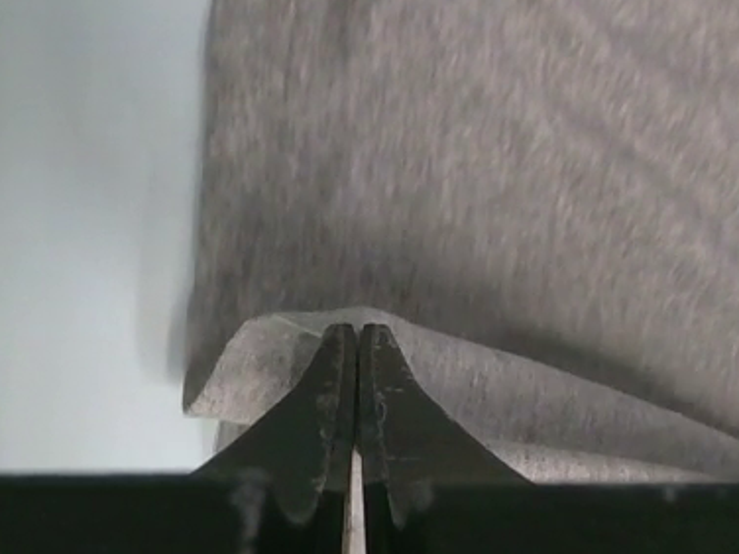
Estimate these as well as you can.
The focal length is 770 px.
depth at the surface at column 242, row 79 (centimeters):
20
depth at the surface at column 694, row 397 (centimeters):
26
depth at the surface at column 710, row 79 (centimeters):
22
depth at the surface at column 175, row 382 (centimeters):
23
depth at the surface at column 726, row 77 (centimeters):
22
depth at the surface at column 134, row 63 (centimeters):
20
